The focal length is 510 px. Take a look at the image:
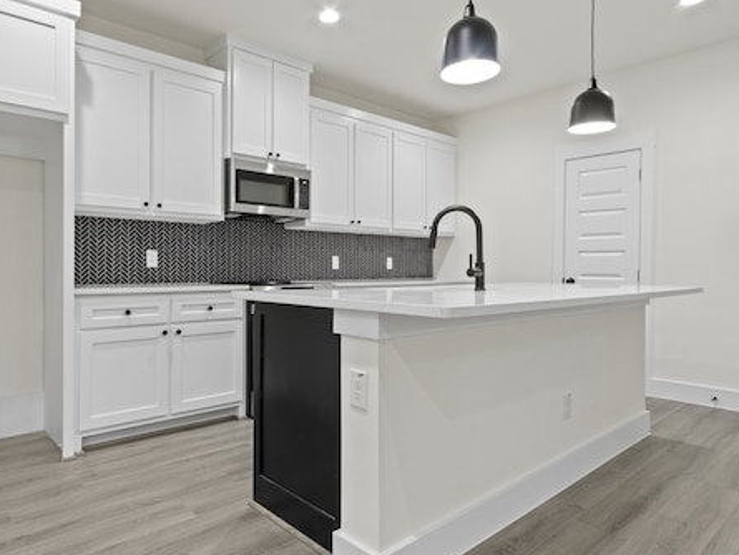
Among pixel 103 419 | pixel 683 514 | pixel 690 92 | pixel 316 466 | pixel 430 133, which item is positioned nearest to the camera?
pixel 316 466

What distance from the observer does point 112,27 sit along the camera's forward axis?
342 centimetres

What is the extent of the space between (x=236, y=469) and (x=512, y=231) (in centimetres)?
378

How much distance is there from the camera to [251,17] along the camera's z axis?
341 cm

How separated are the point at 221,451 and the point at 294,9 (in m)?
2.80

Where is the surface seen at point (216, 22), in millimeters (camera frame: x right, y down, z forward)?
(-1060, -1757, 3461)

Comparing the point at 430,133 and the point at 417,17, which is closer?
the point at 417,17

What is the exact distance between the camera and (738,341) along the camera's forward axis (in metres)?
4.05

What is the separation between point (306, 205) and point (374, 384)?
2727 millimetres

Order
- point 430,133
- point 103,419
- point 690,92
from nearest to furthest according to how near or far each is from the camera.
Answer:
point 103,419
point 690,92
point 430,133

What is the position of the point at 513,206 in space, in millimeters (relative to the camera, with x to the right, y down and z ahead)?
(1437, -714, 5352)

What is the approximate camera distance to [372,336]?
160cm

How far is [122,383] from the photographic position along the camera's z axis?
2916 mm

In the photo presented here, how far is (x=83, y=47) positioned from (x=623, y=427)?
12.6ft

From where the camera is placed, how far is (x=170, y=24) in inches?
136

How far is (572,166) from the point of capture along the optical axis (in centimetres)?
490

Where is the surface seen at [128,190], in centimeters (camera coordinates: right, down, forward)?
(-153, -55, 313)

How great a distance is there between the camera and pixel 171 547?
1.85 meters

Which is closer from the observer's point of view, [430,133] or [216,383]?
[216,383]

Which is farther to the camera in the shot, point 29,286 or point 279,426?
point 29,286

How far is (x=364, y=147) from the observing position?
188 inches

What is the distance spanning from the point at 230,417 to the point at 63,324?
1307mm

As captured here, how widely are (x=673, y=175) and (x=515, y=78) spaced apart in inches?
60.0
